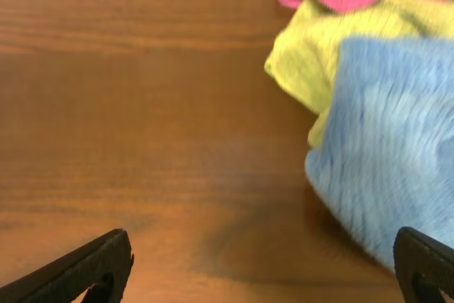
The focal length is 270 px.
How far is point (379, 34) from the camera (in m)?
0.239
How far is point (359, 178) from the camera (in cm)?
19.1
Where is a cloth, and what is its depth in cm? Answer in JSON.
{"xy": [401, 169], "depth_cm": 20.8}
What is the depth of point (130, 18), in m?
0.312
